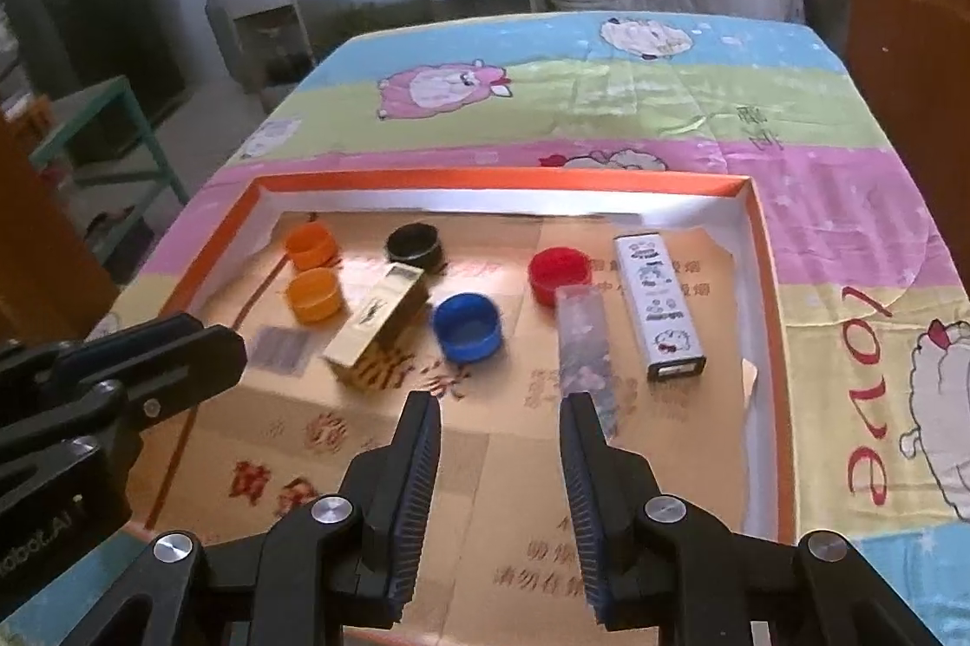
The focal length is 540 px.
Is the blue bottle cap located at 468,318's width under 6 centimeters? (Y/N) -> Y
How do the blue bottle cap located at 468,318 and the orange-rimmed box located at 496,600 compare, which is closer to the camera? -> The orange-rimmed box is nearer.
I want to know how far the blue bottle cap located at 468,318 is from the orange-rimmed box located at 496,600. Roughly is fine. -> Roughly 12 centimeters in a straight line.
